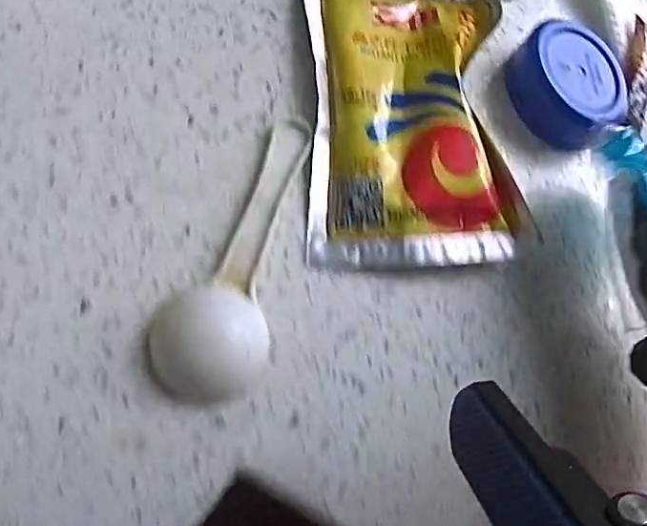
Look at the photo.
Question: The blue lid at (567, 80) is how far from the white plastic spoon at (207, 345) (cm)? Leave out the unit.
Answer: 13.9

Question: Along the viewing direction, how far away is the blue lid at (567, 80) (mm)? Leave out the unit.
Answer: 174

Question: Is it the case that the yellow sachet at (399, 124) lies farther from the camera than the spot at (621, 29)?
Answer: Nope.

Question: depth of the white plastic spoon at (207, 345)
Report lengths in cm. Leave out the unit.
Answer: 14.2

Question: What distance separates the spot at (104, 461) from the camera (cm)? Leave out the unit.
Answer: 13.4

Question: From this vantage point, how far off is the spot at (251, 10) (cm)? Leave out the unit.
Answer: 17.2

